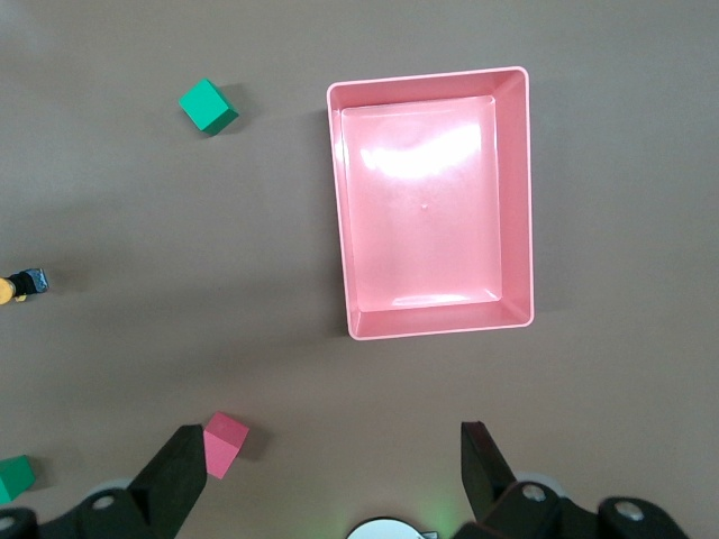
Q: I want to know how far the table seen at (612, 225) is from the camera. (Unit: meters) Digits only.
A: 0.636
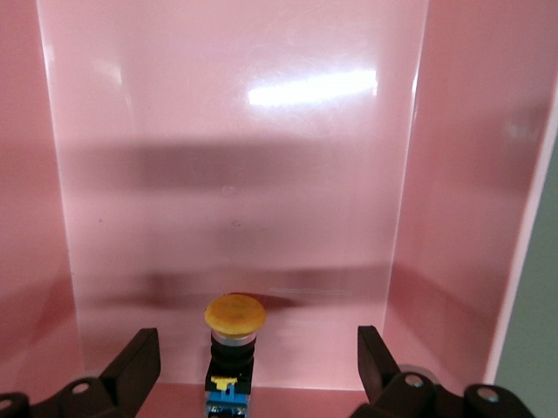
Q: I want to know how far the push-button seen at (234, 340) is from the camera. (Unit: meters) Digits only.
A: 0.205
